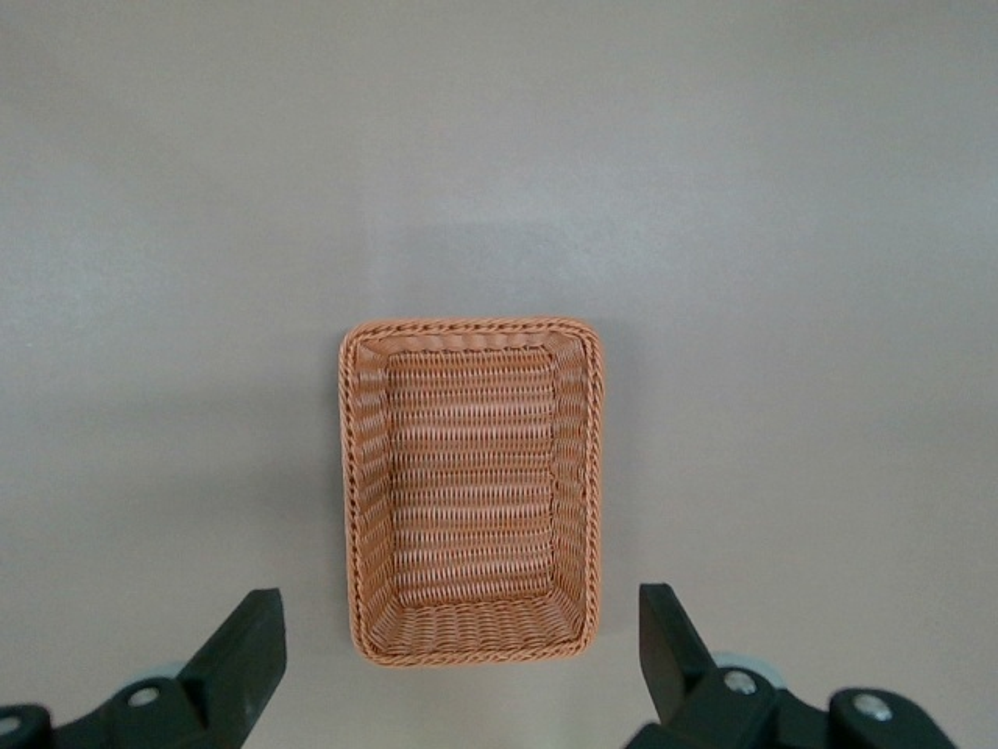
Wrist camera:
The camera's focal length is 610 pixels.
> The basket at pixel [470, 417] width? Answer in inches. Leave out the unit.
9.4
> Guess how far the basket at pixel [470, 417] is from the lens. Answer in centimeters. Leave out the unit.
61.4
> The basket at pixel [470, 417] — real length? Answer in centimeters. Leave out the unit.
33.5
